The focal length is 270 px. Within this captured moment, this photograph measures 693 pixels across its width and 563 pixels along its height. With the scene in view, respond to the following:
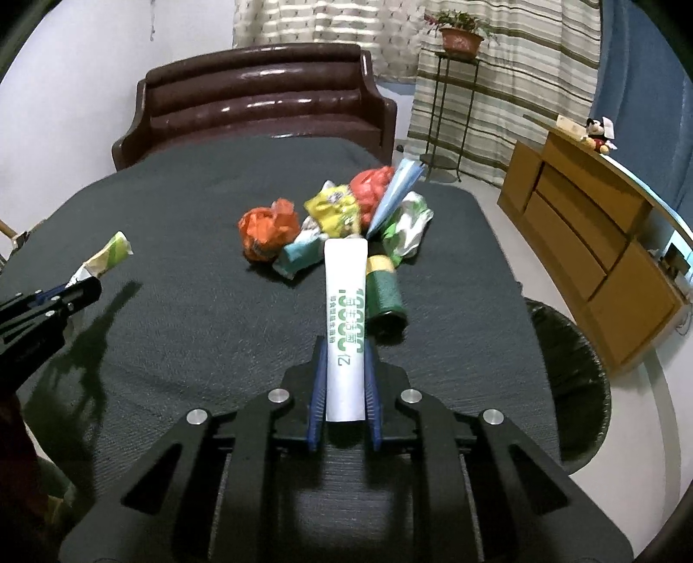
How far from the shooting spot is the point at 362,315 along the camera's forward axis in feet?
0.382

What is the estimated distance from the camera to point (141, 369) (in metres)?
0.119

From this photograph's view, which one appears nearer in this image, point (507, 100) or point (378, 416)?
point (378, 416)

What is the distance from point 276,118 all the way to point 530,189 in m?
1.704

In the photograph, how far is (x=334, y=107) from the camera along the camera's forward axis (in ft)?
5.414

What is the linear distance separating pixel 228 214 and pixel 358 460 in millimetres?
237

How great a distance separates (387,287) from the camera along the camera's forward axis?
15.5 cm

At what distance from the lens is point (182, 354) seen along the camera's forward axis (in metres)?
0.132

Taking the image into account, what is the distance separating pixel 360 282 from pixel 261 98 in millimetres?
2037

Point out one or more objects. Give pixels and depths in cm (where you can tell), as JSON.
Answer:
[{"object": "long white tube", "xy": [345, 295], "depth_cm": 11.8}, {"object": "black mesh bin", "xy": [567, 368]}, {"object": "plant stand", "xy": [450, 100], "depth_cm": 149.8}, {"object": "wooden cabinet", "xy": [584, 225]}, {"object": "dark green roll", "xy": [383, 290], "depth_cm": 15.3}]

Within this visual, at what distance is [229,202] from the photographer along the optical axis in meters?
0.258

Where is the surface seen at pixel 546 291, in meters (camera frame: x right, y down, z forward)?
(0.935, 0.052, 0.995)

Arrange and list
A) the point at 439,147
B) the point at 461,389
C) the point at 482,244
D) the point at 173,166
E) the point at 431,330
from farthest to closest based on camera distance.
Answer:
the point at 439,147, the point at 173,166, the point at 482,244, the point at 431,330, the point at 461,389

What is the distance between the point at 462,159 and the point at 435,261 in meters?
1.957

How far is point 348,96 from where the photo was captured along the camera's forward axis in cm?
164.6

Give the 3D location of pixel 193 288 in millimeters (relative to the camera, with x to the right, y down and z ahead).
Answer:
(-111, 5, 170)

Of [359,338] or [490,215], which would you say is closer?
[359,338]

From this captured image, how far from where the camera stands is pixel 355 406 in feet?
0.328
